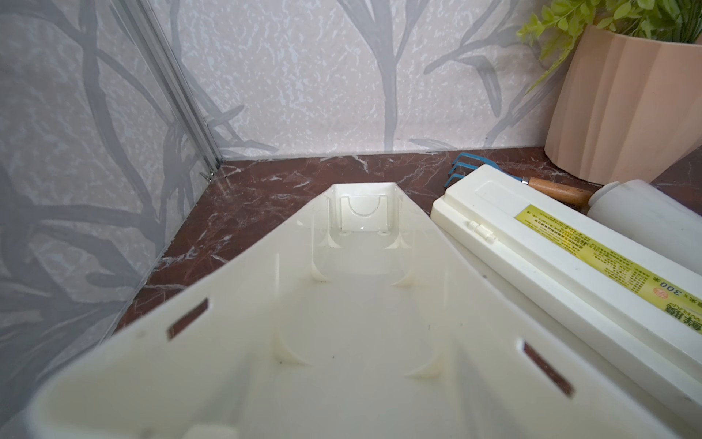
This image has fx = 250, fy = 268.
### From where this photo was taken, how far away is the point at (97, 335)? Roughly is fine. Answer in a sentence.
The estimated depth of the point at (97, 335) from the camera is 13 in.

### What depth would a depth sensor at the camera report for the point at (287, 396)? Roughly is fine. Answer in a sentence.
From where the picture was taken, the point at (287, 396) is about 3 in away.

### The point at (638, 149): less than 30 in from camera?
yes

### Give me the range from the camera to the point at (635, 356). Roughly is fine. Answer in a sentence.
The range from the camera to the point at (635, 356) is 7 in.

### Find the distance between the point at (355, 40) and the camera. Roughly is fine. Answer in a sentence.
From the viewpoint of this photo, the point at (355, 40) is 16 in away.

